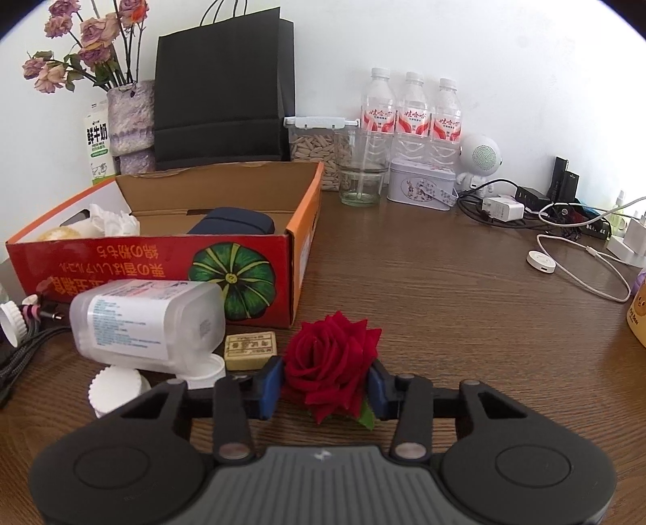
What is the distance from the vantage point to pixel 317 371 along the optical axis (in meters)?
0.123

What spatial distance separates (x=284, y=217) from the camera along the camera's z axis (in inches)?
14.81

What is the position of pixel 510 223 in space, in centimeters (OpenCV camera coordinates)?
(30.9, -11.2, 41.9)

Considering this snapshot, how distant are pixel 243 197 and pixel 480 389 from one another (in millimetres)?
373

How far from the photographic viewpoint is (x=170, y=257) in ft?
0.560

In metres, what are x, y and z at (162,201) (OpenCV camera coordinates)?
(-0.240, -0.134, 0.387)

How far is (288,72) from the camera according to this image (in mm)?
422

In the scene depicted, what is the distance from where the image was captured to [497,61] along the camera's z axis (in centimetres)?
38.3

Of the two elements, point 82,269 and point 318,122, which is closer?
point 82,269

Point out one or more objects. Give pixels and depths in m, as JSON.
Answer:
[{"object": "red cardboard box", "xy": [121, 262], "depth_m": 0.176}, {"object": "red rose", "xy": [331, 359], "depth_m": 0.124}, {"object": "dark blue case", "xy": [233, 222], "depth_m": 0.255}, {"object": "white bottle", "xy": [145, 319], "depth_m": 0.125}, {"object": "small tan block", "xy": [250, 344], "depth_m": 0.177}]

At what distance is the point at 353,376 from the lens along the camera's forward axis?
0.124 meters

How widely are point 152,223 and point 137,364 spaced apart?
0.311 meters

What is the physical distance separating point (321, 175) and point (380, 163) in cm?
17.5

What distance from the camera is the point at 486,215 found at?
0.417 meters

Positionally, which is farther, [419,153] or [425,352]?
[419,153]

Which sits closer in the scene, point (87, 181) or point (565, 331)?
point (565, 331)

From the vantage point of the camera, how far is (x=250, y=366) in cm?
17.1

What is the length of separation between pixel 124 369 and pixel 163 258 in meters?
0.074
